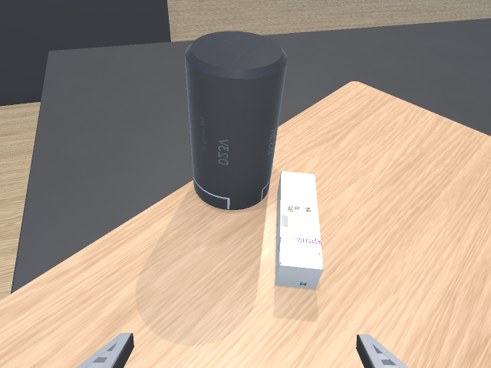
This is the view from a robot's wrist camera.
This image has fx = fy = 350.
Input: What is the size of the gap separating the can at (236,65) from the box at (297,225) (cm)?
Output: 0.8 cm
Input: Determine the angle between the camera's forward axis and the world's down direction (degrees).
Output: 46°
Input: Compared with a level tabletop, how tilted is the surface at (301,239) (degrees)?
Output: 0°
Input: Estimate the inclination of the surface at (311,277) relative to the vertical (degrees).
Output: 0°
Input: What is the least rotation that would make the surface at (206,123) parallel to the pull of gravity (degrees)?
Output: 0°
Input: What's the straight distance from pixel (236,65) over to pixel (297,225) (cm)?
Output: 11.4 cm
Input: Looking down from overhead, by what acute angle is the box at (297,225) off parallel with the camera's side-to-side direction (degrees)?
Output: 85°
